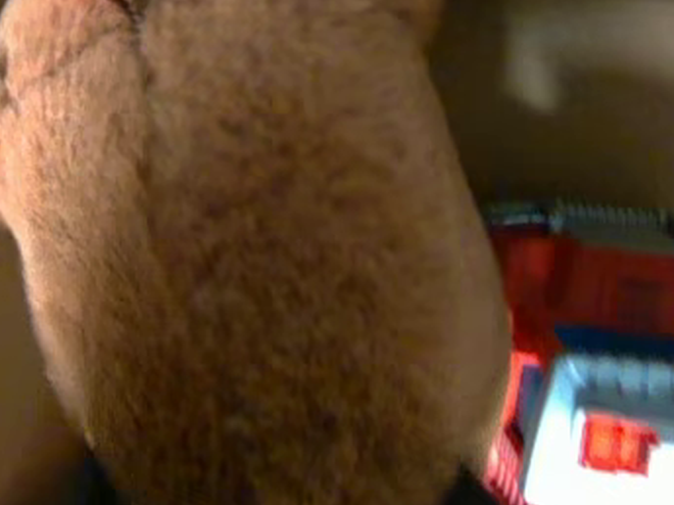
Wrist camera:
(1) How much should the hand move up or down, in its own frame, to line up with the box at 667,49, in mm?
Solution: 44 millimeters up
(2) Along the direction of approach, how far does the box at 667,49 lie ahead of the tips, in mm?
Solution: About 83 millimeters
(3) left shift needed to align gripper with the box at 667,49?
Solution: Nope
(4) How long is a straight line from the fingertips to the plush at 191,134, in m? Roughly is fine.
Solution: About 0.05 meters
